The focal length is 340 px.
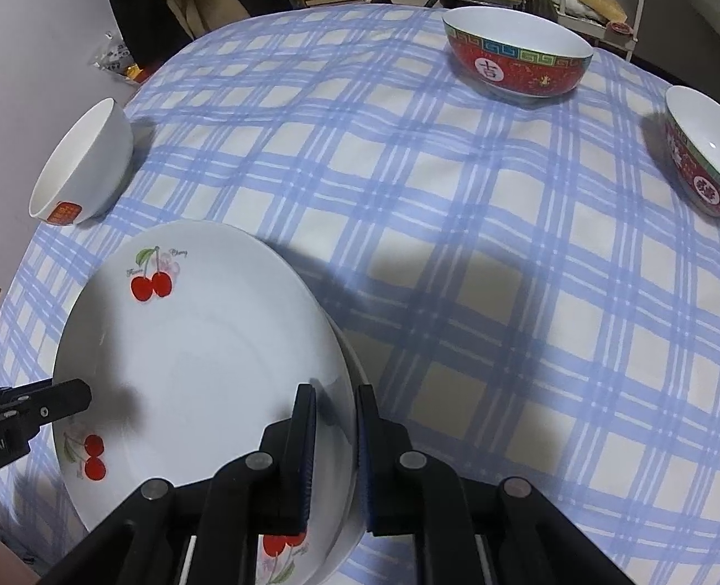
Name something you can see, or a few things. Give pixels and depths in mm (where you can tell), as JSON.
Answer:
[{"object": "larger bowl", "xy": [516, 53], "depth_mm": 153}, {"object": "smaller bowl", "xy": [715, 161]}]

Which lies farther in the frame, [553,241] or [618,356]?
[553,241]

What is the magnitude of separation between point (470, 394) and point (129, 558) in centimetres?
14.3

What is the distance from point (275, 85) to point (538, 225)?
0.799 ft

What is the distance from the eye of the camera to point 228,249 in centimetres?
14.3

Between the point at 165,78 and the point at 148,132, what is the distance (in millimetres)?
146

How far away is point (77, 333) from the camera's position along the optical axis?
148mm

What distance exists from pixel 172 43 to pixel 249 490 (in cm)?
117.7

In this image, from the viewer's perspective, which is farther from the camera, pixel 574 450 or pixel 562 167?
pixel 562 167

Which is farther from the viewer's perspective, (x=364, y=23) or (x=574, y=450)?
(x=364, y=23)

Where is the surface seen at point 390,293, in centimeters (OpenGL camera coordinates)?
(1.5, 0.0, -17.0)

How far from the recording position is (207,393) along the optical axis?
0.14 m

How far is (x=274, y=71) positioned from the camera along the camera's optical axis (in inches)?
10.70

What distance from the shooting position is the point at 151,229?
0.15 meters

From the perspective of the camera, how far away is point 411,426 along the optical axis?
5.76 inches

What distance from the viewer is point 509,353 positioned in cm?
14.9

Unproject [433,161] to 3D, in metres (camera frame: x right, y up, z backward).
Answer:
(0.045, 0.079, -0.192)

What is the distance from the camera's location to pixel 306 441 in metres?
0.09
